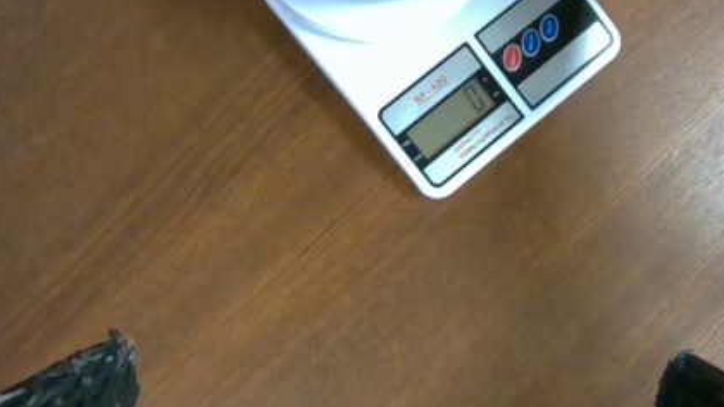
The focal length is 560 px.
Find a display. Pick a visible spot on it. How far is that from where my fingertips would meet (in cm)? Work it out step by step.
Where the fingertips would meet: at (400, 380), depth ≈ 9.5 cm
Display: at (468, 104), depth ≈ 32.4 cm
Ahead = object depth − fingertip depth = 32.4 − 9.5 = 22.9 cm
Right of the fingertips ≈ 3.7 cm
Down from the fingertips ≈ -7.9 cm
Total distance = √(ahead² + right² + down²) = √(22.9² + 3.7² + (-7.9)²) = 24.5 cm
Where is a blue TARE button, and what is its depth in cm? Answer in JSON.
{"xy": [549, 26], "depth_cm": 32.9}
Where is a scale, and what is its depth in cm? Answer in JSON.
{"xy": [452, 61], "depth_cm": 32.2}
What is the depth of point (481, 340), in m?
0.329
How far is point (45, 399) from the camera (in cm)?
7.2
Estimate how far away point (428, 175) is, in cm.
32.0
